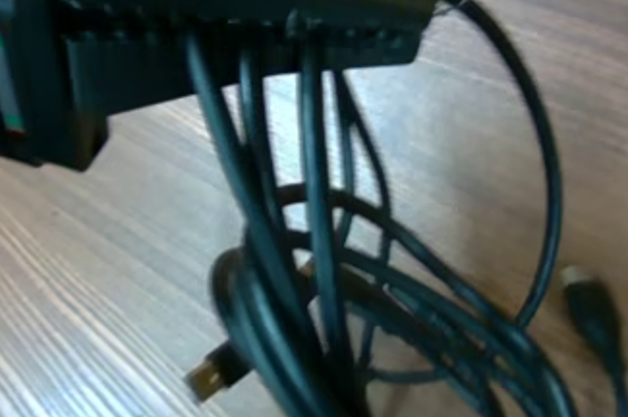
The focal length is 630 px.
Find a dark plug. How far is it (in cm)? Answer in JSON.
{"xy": [588, 296], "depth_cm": 28.2}
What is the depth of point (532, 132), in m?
0.312
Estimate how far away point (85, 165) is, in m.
0.161
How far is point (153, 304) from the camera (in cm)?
39.8
